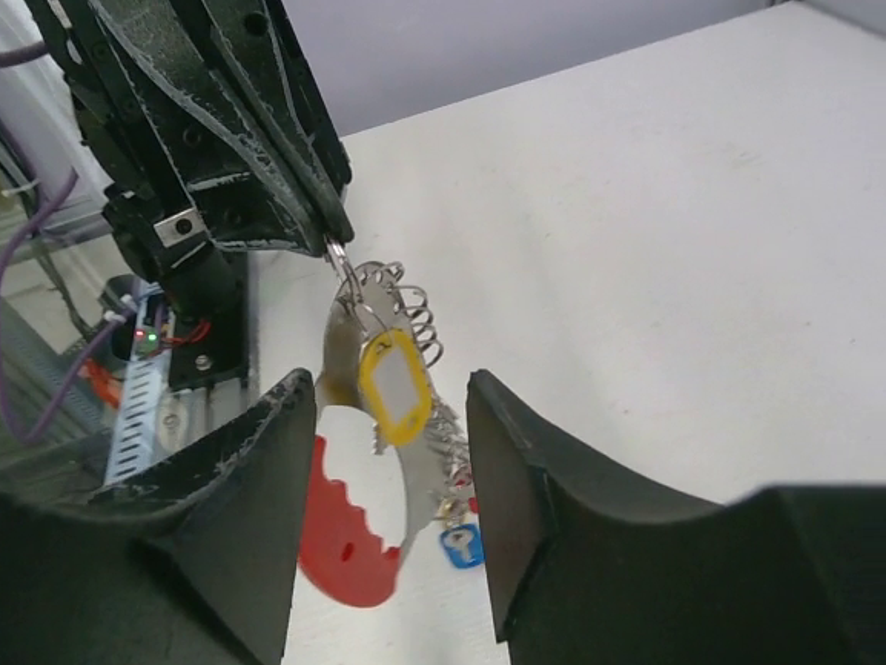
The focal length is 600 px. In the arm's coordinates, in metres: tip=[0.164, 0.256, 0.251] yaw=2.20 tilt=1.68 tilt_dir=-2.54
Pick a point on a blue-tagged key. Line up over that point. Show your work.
Blue-tagged key: pixel (461, 556)
Spot straight below the gripper: (492, 663)
Gap right in the image ≈ -0.011 m
Gap up in the image ≈ 0.053 m
Image right, in the arm's axes = (cos(yaw), sin(yaw)) = (cos(2.20), sin(2.20)) = (-0.589, 0.808)
Image up, in the arm's axes = (-sin(yaw), cos(yaw)) = (-0.808, -0.589)
Move = gap right × image right + gap up × image up = -0.011 × (-0.589, 0.808) + 0.053 × (-0.808, -0.589) = (-0.036, -0.040) m
New position = tip + move = (0.164, 0.256) + (-0.036, -0.040) = (0.128, 0.216) m
Length of the move = √((-0.036)² + (-0.040)²) = 0.054 m
Lined up already (within 0.02 m)? 0.054 ≥ 0.02, so no
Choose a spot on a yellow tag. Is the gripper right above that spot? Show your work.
Yellow tag: pixel (396, 390)
Spot straight below the gripper: (492, 663)
Gap right in the image ≈ -0.004 m
Gap up in the image ≈ 0.018 m
Image right, in the arm's axes = (cos(yaw), sin(yaw)) = (cos(2.20), sin(2.20)) = (-0.589, 0.808)
Image up, in the arm's axes = (-sin(yaw), cos(yaw)) = (-0.808, -0.589)
Move = gap right × image right + gap up × image up = -0.004 × (-0.589, 0.808) + 0.018 × (-0.808, -0.589) = (-0.012, -0.014) m
New position = tip + move = (0.164, 0.256) + (-0.012, -0.014) = (0.152, 0.242) m
Length of the move = √((-0.012)² + (-0.014)²) = 0.018 m
Lined up (within 0.02 m)? 0.018 < 0.02, so yes
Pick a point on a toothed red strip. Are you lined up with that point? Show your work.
Toothed red strip: pixel (344, 559)
Spot straight below the gripper: (492, 663)
Gap right in the image ≈ -0.033 m
Gap up in the image ≈ -0.010 m (measured in the arm's xy plane; from this camera angle, the point appears above the landing spot)
Image right, in the arm's axes = (cos(yaw), sin(yaw)) = (cos(2.20), sin(2.20)) = (-0.589, 0.808)
Image up, in the arm's axes = (-sin(yaw), cos(yaw)) = (-0.808, -0.589)
Move = gap right × image right + gap up × image up = -0.033 × (-0.589, 0.808) + (-0.010) × (-0.808, -0.589) = (0.028, -0.021) m
New position = tip + move = (0.164, 0.256) + (0.028, -0.021) = (0.192, 0.235) m
Length of the move = √(0.028² + (-0.021)²) = 0.035 m
Lined up (within 0.02 m)? 0.035 ≥ 0.02, so no
